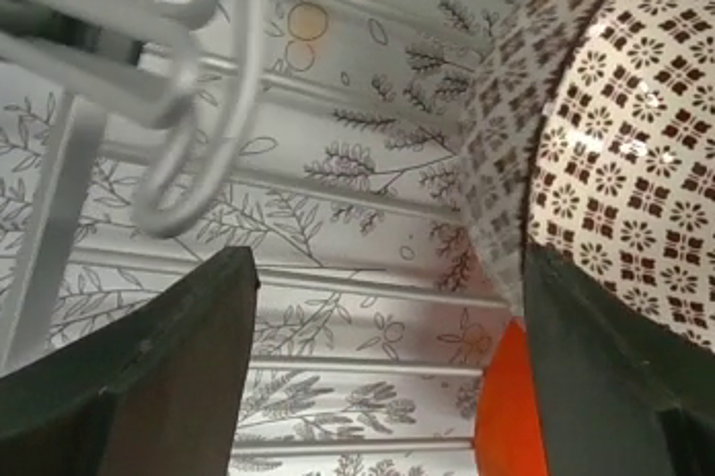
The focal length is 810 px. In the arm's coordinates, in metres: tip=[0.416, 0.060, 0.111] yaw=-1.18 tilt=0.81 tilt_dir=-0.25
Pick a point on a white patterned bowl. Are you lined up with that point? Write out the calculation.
White patterned bowl: at (662, 115)
Where the gripper would land if it went straight down: (211, 157)
Offset right in the picture ≈ 0.110 m
Offset up in the picture ≈ 0.011 m
Picture right, in the arm's axes = (cos(yaw), sin(yaw)) = (cos(-1.18), sin(-1.18)) = (0.381, -0.925)
Picture up, in the arm's axes = (-sin(yaw), cos(yaw)) = (0.925, 0.381)
Move = offset right × picture right + offset up × picture up = 0.110 × (0.381, -0.925) + 0.011 × (0.925, 0.381) = (0.052, -0.098) m
Goal = tip + move = (0.416, 0.060) + (0.052, -0.098) = (0.468, -0.038) m
Distance to move = √(0.052² + (-0.098)²) = 0.111 m
Lined up (within 0.02 m)? 0.111 ≥ 0.02, so no
